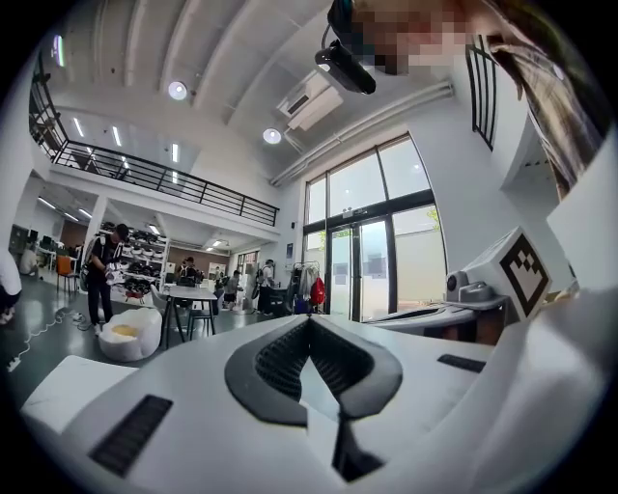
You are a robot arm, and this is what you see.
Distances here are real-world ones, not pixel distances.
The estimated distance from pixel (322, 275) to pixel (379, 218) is 1.94 metres.
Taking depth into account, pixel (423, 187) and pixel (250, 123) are 5.29 metres apart.
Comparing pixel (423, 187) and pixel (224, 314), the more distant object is pixel (224, 314).
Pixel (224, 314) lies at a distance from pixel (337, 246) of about 3.50 metres.
